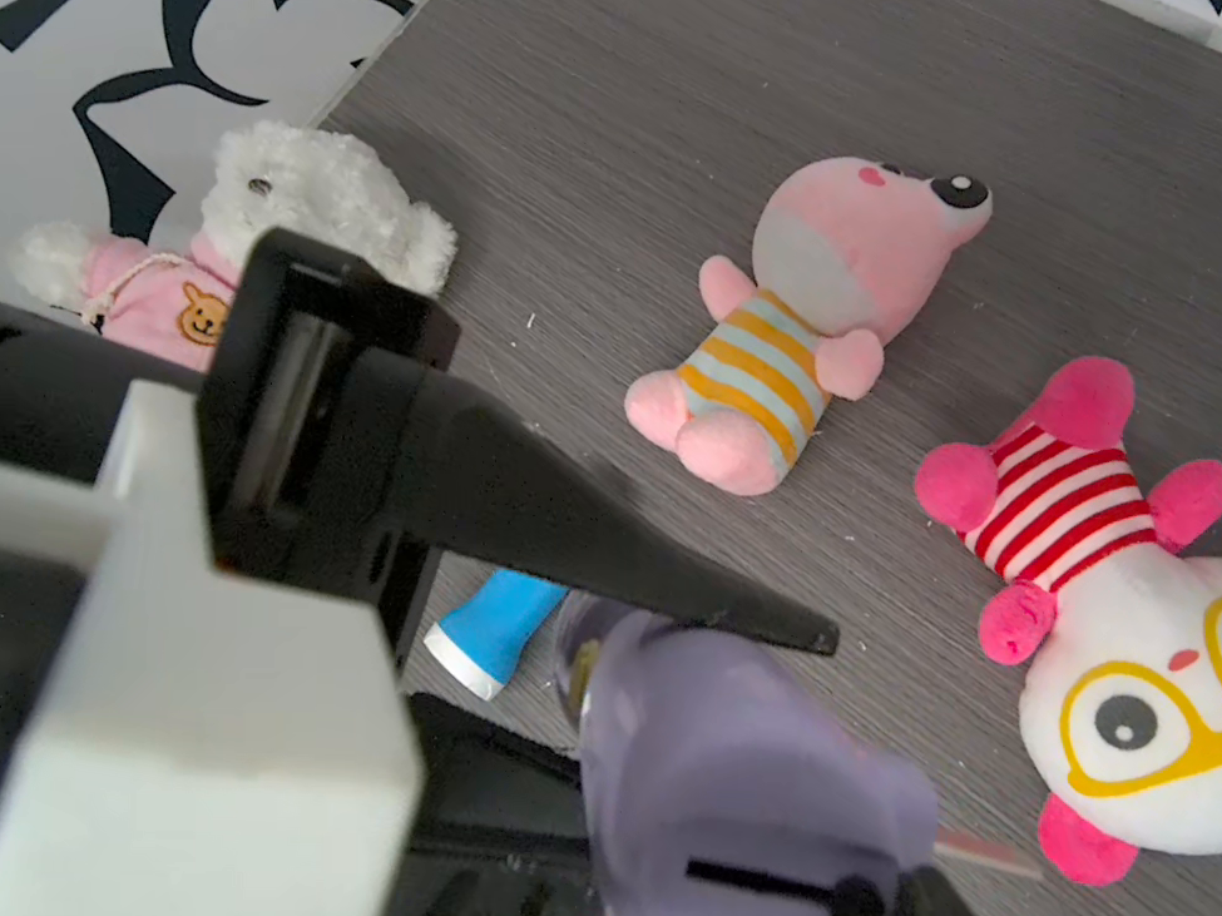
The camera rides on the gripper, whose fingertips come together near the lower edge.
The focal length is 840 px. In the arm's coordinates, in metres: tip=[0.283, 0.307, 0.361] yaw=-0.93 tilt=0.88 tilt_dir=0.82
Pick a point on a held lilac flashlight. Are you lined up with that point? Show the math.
Held lilac flashlight: pixel (726, 812)
Going straight down, the gripper lands at: (719, 907)
Offset right in the image ≈ 0.001 m
Offset up in the image ≈ 0.009 m
Image right, in the arm's axes = (cos(yaw), sin(yaw)) = (cos(-0.93), sin(-0.93)) = (0.598, -0.802)
Image up, in the arm's axes = (-sin(yaw), cos(yaw)) = (0.802, 0.598)
Move = offset right × image right + offset up × image up = 0.001 × (0.598, -0.802) + 0.009 × (0.802, 0.598) = (0.008, 0.005) m
New position = tip + move = (0.283, 0.307) + (0.008, 0.005) = (0.291, 0.312) m
Distance to move = √(0.008² + 0.005²) = 0.009 m
Lined up (within 0.02 m)? 0.009 < 0.02, so yes
